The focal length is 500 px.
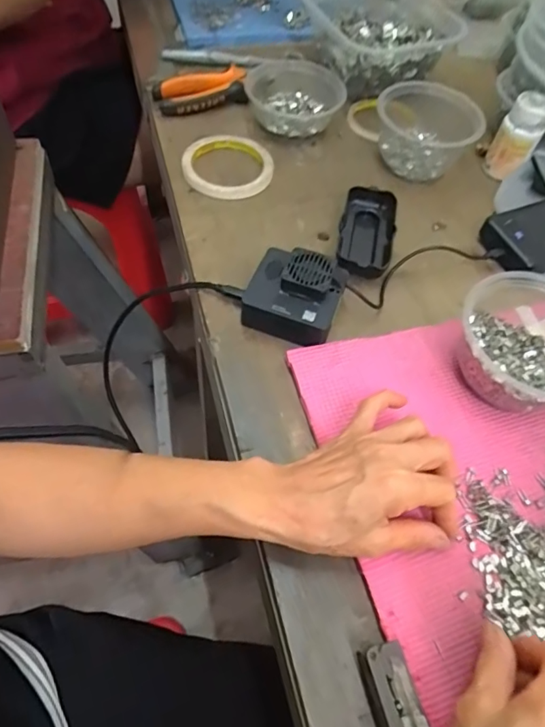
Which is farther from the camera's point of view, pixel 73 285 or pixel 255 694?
pixel 73 285

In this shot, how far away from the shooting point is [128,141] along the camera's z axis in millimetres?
760

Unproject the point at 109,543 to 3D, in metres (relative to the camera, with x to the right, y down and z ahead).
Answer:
(-0.105, 0.115, 0.321)

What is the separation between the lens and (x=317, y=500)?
30.3 cm

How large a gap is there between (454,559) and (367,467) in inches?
4.06

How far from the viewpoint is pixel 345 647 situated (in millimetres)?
319

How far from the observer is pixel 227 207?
512 mm

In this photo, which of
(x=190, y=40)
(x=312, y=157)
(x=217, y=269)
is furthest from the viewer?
(x=190, y=40)

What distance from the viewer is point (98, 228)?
0.969 m

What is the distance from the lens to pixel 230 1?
716mm

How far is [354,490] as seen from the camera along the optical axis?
0.299m

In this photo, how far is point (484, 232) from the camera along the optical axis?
1.679ft

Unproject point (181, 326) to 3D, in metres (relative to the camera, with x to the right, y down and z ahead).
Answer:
(-0.220, -0.090, 1.213)

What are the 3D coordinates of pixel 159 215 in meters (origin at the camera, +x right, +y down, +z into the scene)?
(-0.319, -0.417, 1.409)

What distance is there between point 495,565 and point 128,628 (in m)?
0.371

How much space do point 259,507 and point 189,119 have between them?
47.3 centimetres

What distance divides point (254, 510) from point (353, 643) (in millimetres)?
111

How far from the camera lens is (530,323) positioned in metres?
0.457

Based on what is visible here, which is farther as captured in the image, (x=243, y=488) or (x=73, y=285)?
(x=73, y=285)

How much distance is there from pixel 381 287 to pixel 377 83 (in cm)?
29.6

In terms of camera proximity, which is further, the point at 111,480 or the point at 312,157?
the point at 312,157

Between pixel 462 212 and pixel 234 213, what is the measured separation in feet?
0.814

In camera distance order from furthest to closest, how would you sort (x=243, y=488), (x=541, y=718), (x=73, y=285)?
(x=73, y=285)
(x=243, y=488)
(x=541, y=718)
